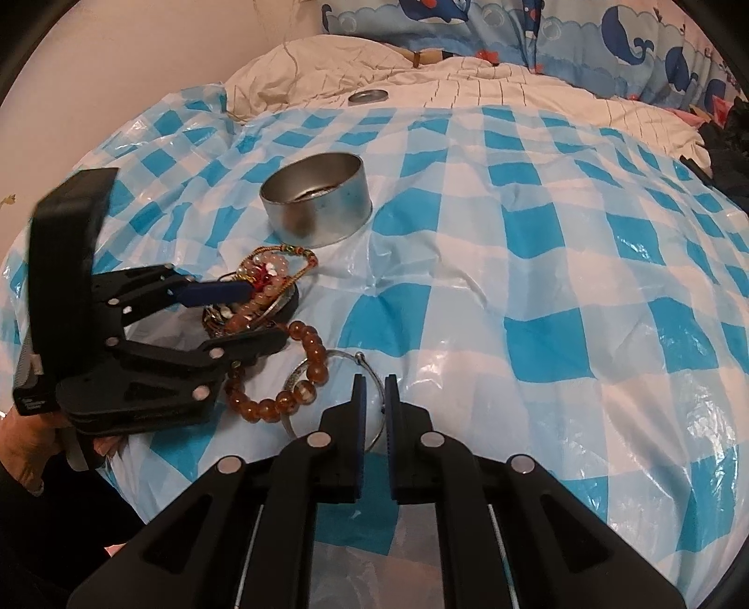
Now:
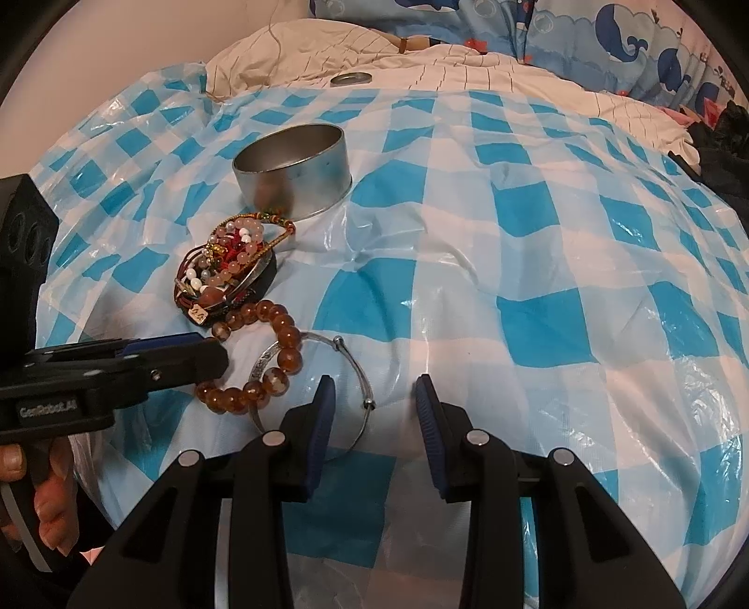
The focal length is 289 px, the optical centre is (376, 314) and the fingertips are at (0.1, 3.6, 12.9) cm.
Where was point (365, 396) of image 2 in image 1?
[382, 402]
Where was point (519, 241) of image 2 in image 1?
[527, 264]
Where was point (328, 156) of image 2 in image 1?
[349, 186]
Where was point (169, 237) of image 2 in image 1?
[200, 259]
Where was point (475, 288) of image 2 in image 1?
[484, 310]
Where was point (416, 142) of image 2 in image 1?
[432, 167]
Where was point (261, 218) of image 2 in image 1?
[286, 249]
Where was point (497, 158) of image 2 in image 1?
[509, 179]
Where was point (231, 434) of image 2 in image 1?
[264, 439]
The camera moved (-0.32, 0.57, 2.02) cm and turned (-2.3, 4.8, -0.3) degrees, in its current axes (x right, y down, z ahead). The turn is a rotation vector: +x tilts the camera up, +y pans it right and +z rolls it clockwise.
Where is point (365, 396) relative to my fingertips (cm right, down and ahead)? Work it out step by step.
Match in image 1: (382, 402)
Lens distortion: small
With the camera's turn undone = (382, 402) rotated by (2.3, -4.8, 0.3) degrees = (357, 390)
Shift in x = 357 - 365 = -8 px, too small to triangulate
Depth ≈ 12.2 cm
Right of the camera = (x - centre x) × depth / focal length = (365 - 376) × 12.2 / 289 = -0.5 cm
Down from the camera = (y - centre y) × depth / focal length = (396 - 314) × 12.2 / 289 = 3.5 cm
Offset = (right, down, depth) - fingertips = (-0.5, 3.5, 12.2) - (0.1, 3.6, 12.9) = (-0.6, -0.1, -0.7) cm
Between the fingers? yes
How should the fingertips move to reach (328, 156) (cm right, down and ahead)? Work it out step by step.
Match in image 1: (349, 186)
Lens distortion: too large to triangulate
Depth ≈ 18.8 cm
Right of the camera ≈ -3.5 cm
Down from the camera ≈ -11.7 cm
Offset = (right, down, depth) - fingertips = (-3.5, -11.7, 18.8) - (0.1, 3.6, 12.9) = (-3.6, -15.3, 5.9) cm
Between the fingers? no
